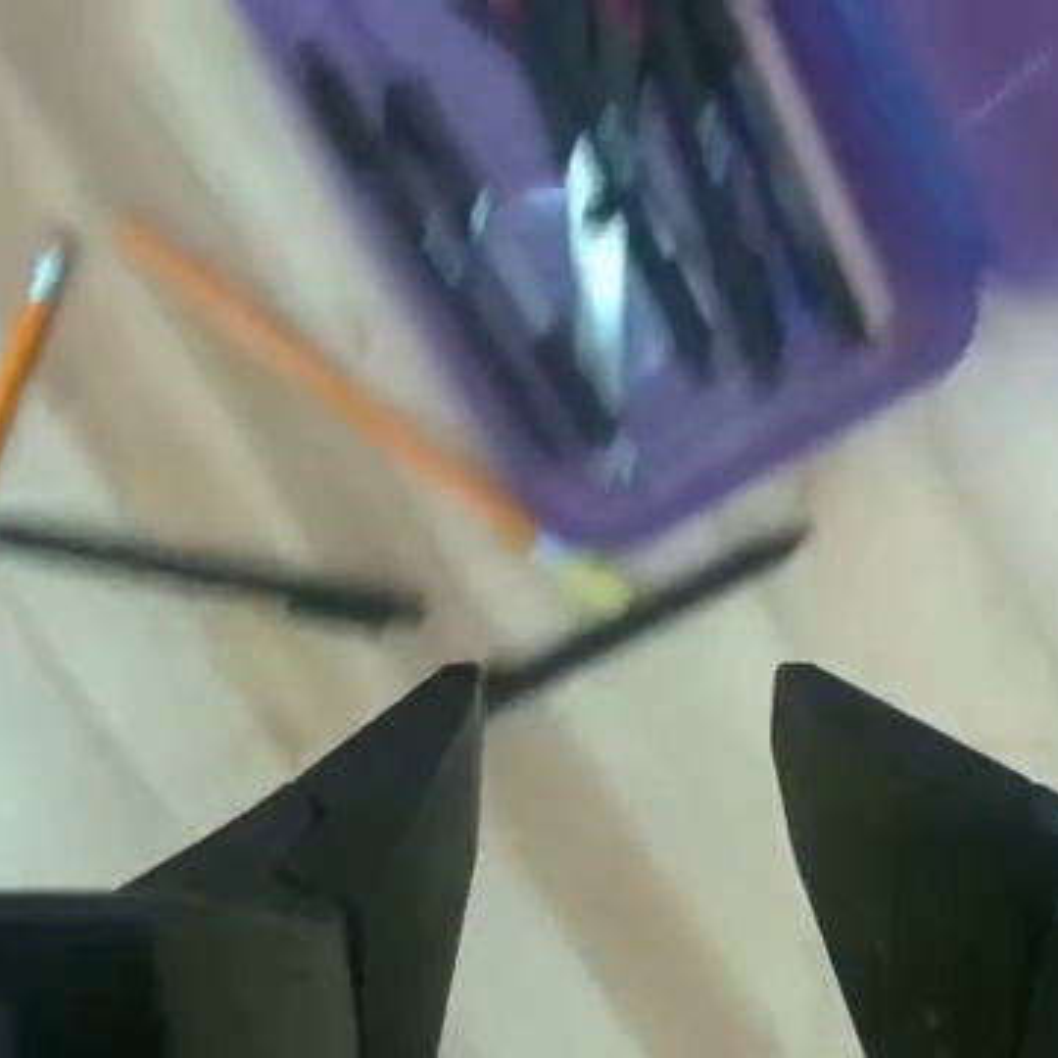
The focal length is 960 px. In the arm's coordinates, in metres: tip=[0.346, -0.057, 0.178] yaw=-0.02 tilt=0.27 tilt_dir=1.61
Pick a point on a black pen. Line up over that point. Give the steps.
Black pen: at (645, 615)
Spot straight below the gripper: (588, 544)
Offset right in the image ≈ 0.018 m
Offset up in the image ≈ -0.022 m
Image right, in the arm's axes = (cos(yaw), sin(yaw)) = (cos(-0.02), sin(-0.02)) = (1.000, -0.020)
Image up, in the arm's axes = (-sin(yaw), cos(yaw)) = (0.020, 1.000)
Move = offset right × image right + offset up × image up = 0.018 × (1.000, -0.020) + (-0.022) × (0.020, 1.000) = (0.018, -0.022) m
Target = tip + move = (0.346, -0.057) + (0.018, -0.022) = (0.364, -0.079) m
Distance to move = √(0.018² + (-0.022)²) = 0.028 m
Lined up before moving (within 0.02 m)? 0.028 ≥ 0.02, so no
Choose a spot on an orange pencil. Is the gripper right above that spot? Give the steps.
Orange pencil: at (315, 386)
Spot straight below the gripper: (588, 544)
Offset right in the image ≈ -0.083 m
Offset up in the image ≈ 0.048 m
Image right, in the arm's axes = (cos(yaw), sin(yaw)) = (cos(-0.02), sin(-0.02)) = (1.000, -0.020)
Image up, in the arm's axes = (-sin(yaw), cos(yaw)) = (0.020, 1.000)
Move = offset right × image right + offset up × image up = -0.083 × (1.000, -0.020) + 0.048 × (0.020, 1.000) = (-0.082, 0.050) m
Target = tip + move = (0.346, -0.057) + (-0.082, 0.050) = (0.264, -0.007) m
Distance to move = √((-0.082)² + 0.050²) = 0.096 m
Lined up (within 0.02 m)? 0.096 ≥ 0.02, so no
